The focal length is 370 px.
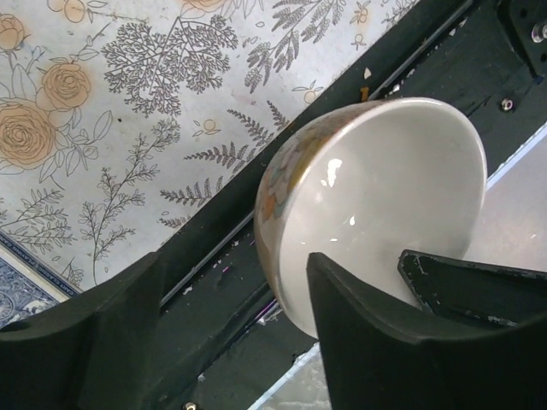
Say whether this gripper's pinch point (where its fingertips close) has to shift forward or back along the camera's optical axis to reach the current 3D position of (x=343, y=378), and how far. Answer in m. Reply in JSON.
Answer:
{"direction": "back", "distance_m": 0.045}

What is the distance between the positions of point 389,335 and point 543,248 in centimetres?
37.5

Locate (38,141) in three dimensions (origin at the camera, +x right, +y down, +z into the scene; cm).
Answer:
(-14.5, -3.9, 21.4)

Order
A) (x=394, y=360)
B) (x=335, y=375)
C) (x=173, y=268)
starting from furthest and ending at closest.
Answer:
(x=173, y=268), (x=335, y=375), (x=394, y=360)

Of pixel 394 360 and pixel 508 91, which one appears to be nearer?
pixel 394 360

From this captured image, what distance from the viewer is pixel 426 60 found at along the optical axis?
27.9 cm

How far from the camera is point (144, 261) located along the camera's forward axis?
12.4cm

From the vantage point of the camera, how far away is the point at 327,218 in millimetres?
236

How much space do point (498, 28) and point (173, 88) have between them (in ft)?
0.806

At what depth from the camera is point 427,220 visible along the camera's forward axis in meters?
0.214

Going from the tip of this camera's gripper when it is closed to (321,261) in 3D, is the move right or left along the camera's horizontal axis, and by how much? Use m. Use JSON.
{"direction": "right", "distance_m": 0.031}

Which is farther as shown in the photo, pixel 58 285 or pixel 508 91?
pixel 508 91

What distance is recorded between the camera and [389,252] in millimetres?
224

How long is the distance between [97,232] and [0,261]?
0.059 meters

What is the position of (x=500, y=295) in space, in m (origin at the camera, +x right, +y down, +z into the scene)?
(0.102, 0.041, 0.174)

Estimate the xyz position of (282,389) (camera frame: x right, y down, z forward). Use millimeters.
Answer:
(7, 162, 321)

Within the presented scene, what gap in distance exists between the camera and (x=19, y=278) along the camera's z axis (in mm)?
215

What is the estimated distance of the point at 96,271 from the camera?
0.246 metres

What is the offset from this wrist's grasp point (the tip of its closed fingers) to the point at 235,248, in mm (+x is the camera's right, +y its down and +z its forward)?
(-14, 12, 125)

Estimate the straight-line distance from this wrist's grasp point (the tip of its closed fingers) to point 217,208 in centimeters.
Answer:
11.9

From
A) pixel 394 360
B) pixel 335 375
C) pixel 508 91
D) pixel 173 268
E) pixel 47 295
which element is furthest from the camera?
pixel 508 91

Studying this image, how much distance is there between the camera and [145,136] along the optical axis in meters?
0.233

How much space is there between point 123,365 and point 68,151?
6.83 inches

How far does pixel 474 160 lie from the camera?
0.602 ft

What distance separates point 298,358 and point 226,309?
0.083 m

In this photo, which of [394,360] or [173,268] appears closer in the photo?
[394,360]

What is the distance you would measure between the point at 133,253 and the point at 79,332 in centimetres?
19.2
